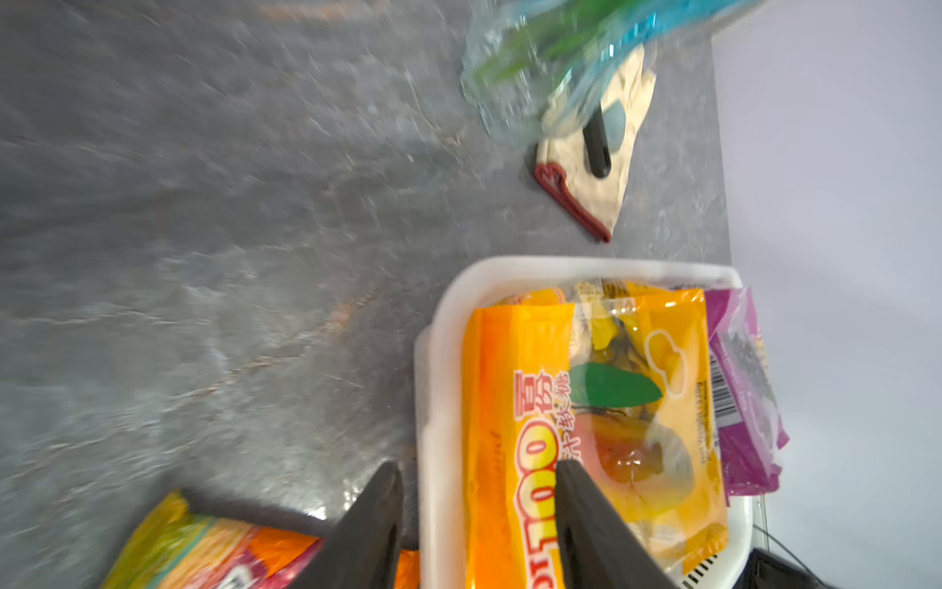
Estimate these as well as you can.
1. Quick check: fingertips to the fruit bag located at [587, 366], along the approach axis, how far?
about 6.0cm
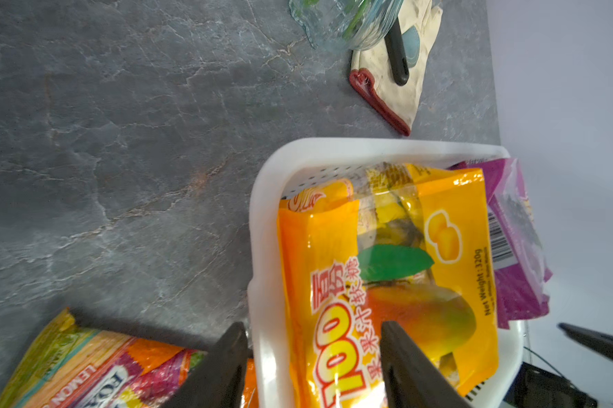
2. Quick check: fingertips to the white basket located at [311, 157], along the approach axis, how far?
about 5.8cm
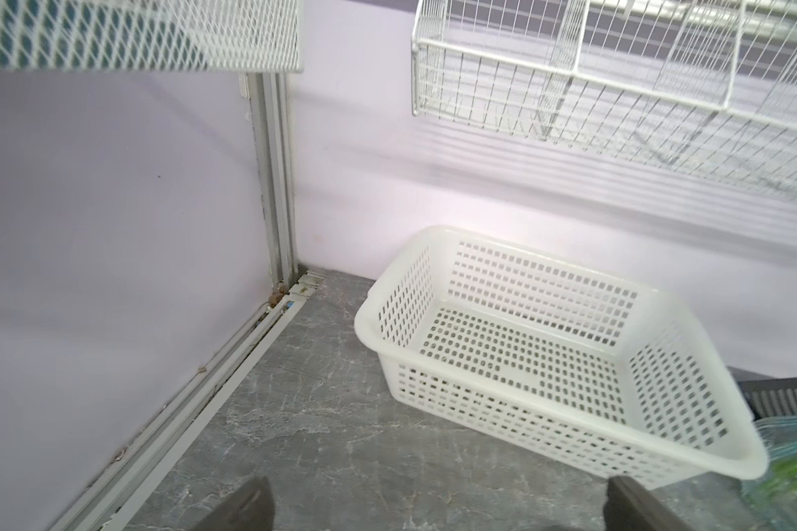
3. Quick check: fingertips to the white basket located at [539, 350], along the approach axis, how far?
about 34.5cm
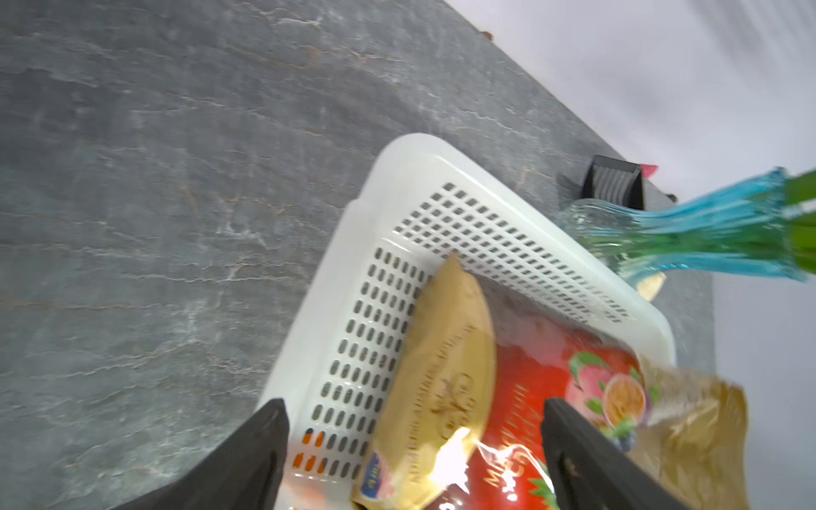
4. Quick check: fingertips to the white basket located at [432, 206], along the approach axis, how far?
about 14.5cm
